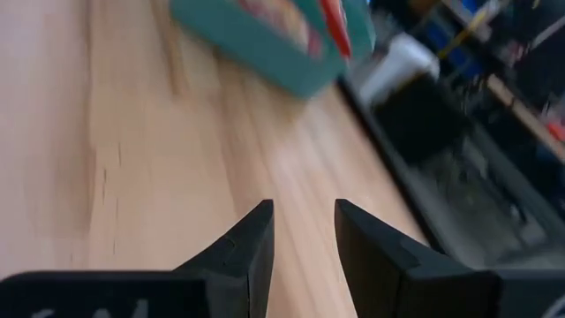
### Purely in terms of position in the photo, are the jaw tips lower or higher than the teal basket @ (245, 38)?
The jaw tips are lower in the photo.

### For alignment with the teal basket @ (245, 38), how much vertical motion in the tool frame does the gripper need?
Go 7.3 cm up.

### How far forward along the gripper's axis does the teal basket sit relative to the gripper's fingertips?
Around 29.1 cm to go.

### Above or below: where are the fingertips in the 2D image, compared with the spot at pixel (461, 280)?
In the 2D image, the fingertips are above the spot at pixel (461, 280).

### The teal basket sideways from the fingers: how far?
Probably 5.4 cm to the left.

